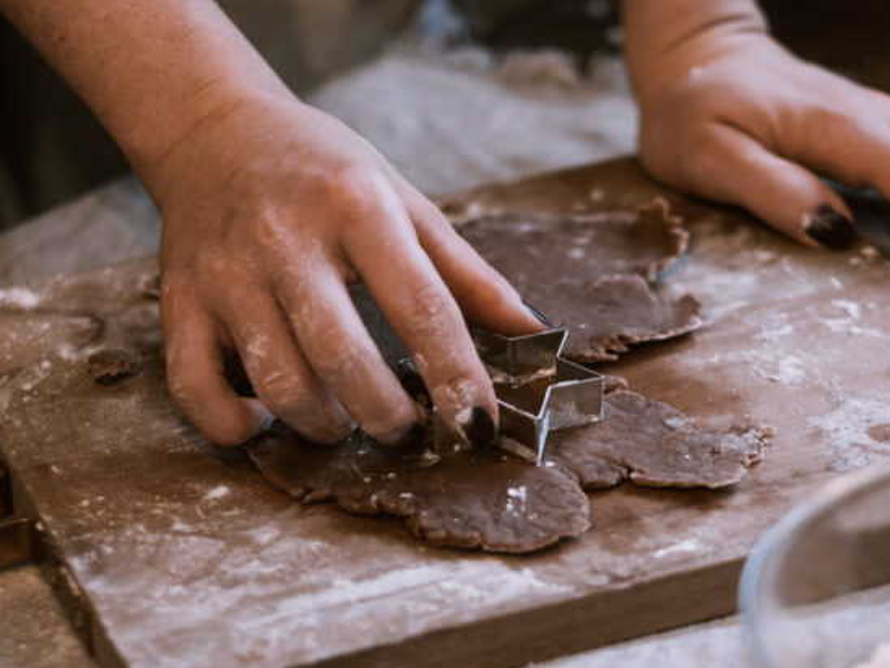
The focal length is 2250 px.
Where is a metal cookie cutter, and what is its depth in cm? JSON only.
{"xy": [525, 390], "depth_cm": 75.3}
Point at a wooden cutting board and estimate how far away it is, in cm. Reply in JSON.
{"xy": [388, 592], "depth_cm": 69.1}
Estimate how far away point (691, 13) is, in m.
0.929
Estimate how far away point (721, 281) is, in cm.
83.5
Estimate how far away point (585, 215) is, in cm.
88.1
